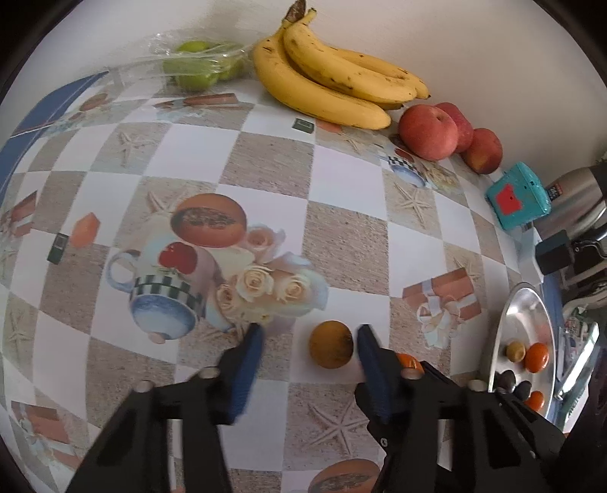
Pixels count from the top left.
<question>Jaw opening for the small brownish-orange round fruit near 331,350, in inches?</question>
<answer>Probably around 0.9 inches.</answer>
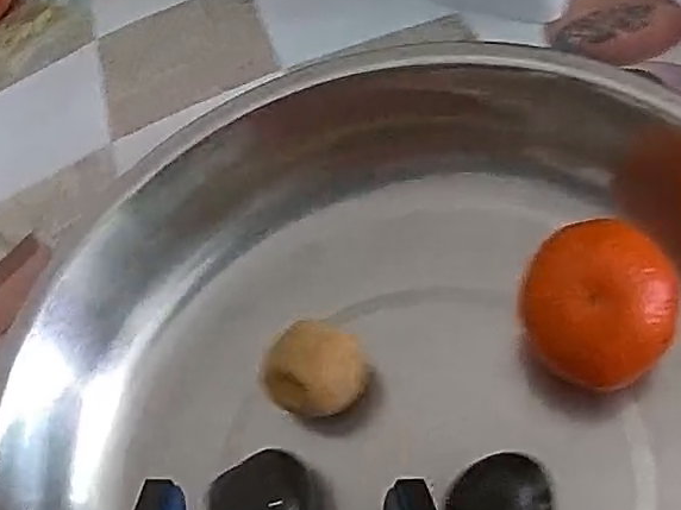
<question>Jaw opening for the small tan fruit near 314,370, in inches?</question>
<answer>Probably around 1.0 inches.</answer>
